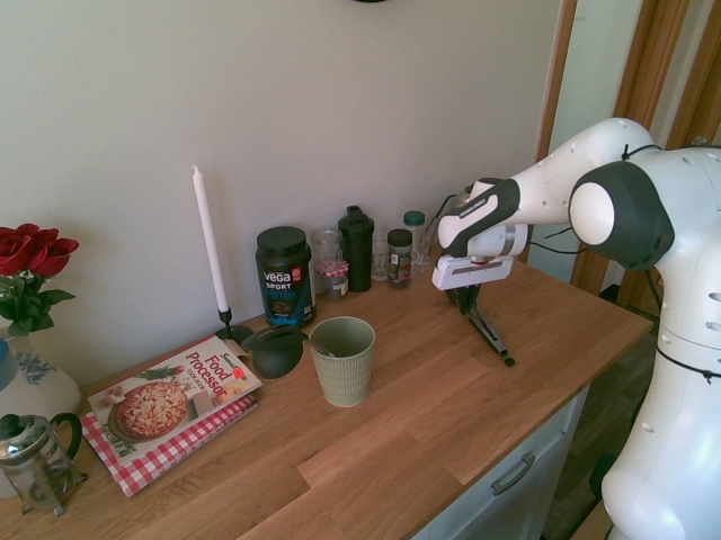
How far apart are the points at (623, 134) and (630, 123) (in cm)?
2.3
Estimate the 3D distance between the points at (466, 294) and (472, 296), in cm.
2.1
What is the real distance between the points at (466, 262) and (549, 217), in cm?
33.9
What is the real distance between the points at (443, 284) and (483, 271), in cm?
10.5
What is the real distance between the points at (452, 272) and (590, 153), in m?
0.481
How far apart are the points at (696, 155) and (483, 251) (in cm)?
41.2
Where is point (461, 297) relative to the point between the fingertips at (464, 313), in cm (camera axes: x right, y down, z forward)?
-1.5, -4.1, -2.8
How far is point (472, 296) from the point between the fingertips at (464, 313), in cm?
5.9
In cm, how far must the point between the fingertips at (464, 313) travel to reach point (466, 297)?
6.0
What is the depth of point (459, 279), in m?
1.011
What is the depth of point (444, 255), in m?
0.982
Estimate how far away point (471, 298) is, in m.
1.070
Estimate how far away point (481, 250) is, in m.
0.847
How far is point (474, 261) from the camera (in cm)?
99.2
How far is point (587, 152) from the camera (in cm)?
54.9
